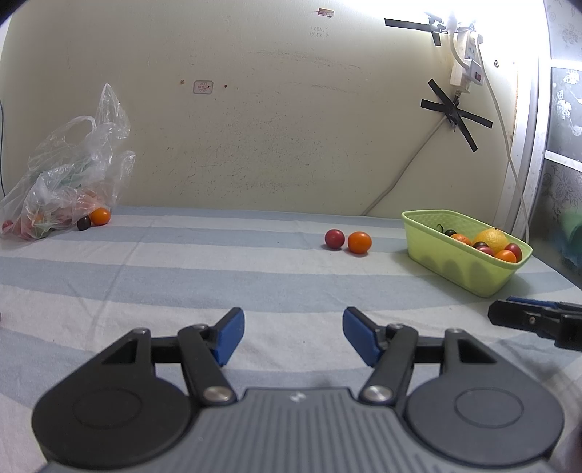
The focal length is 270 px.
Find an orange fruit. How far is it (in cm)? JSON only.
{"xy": [358, 242], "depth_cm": 32.0}
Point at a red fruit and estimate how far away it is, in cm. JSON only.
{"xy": [334, 237], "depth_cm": 32.6}
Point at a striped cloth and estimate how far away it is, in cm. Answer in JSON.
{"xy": [162, 270], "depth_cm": 24.3}
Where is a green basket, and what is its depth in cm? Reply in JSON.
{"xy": [457, 261], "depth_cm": 26.2}
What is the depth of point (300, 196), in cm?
48.8
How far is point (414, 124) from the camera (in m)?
0.461
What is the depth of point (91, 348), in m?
0.138
